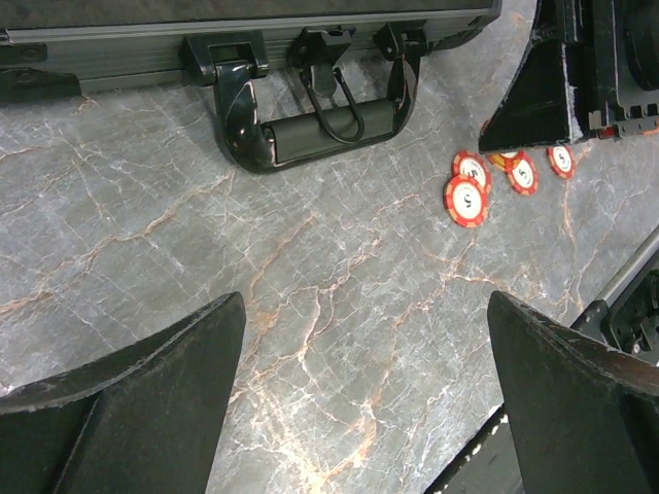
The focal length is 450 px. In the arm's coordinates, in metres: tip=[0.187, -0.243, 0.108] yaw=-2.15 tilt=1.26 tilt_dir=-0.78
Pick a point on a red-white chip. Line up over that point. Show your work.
Red-white chip: pixel (523, 175)
Going straight down, the gripper lands at: (264, 335)
Offset right in the picture ≈ 0.214 m
Offset up in the picture ≈ 0.147 m
Picture right, in the arm's axes = (cos(yaw), sin(yaw)) = (cos(-2.15), sin(-2.15)) = (-0.547, -0.837)
Picture up, in the arm's axes = (-sin(yaw), cos(yaw)) = (0.837, -0.547)
Move = offset right × picture right + offset up × picture up = 0.214 × (-0.547, -0.837) + 0.147 × (0.837, -0.547) = (0.006, -0.260) m
New position = tip + move = (0.187, -0.243) + (0.006, -0.260) = (0.193, -0.503) m
Length of the move = √(0.006² + (-0.260)²) = 0.260 m
Already lined up (within 0.02 m)? 0.260 ≥ 0.02, so no
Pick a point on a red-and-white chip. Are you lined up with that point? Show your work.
Red-and-white chip: pixel (465, 198)
Going straight down, the gripper lands at: (264, 335)
Offset right in the picture ≈ 0.144 m
Offset up in the picture ≈ 0.110 m
Picture right, in the arm's axes = (cos(yaw), sin(yaw)) = (cos(-2.15), sin(-2.15)) = (-0.547, -0.837)
Picture up, in the arm's axes = (-sin(yaw), cos(yaw)) = (0.837, -0.547)
Move = offset right × picture right + offset up × picture up = 0.144 × (-0.547, -0.837) + 0.110 × (0.837, -0.547) = (0.013, -0.181) m
New position = tip + move = (0.187, -0.243) + (0.013, -0.181) = (0.200, -0.424) m
Length of the move = √(0.013² + (-0.181)²) = 0.181 m
Lined up (within 0.02 m)? 0.181 ≥ 0.02, so no
